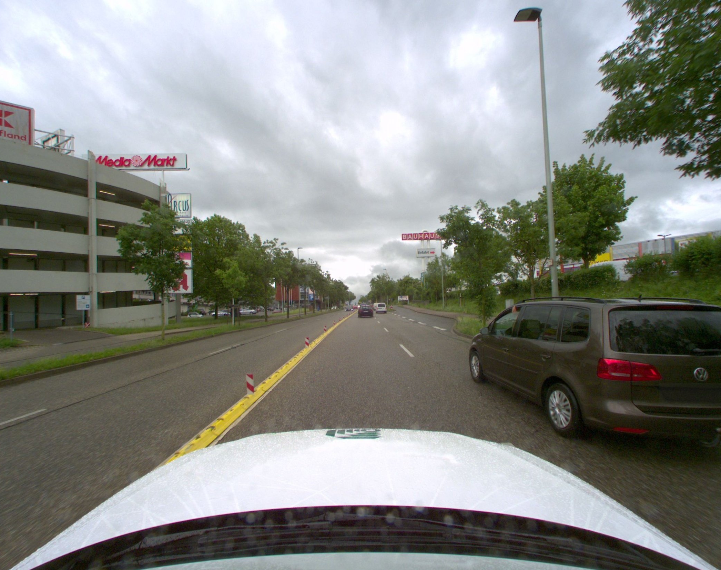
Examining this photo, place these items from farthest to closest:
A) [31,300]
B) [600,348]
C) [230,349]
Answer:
[31,300]
[230,349]
[600,348]

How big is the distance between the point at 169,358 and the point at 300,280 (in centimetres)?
3374

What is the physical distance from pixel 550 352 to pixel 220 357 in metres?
9.55

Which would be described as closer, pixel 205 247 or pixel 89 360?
pixel 89 360

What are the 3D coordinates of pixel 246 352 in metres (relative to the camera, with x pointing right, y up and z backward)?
(-3.99, -2.32, -11.36)

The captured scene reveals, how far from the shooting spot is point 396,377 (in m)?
7.02

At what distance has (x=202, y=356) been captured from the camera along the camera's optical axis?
11.2m

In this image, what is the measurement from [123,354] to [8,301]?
25602 mm

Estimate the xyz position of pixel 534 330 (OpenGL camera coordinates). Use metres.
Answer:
(2.35, -0.62, -4.59)

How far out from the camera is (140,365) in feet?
31.4

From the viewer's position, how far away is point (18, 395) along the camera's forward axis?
6567mm

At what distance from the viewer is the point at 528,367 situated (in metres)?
4.64

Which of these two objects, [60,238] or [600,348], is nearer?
[600,348]

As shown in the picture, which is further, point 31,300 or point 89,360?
point 31,300

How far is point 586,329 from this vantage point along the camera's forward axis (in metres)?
3.74

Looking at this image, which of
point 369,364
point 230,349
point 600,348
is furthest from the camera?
point 230,349

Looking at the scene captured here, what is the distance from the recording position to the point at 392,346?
12.2 metres

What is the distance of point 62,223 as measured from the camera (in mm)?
26766

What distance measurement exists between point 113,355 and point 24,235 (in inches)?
739

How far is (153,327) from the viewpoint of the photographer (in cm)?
2687

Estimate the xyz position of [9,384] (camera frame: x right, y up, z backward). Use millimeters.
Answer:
(-8444, -2361, -7615)

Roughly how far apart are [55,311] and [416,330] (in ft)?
94.8

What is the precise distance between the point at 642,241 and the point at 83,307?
10575 cm
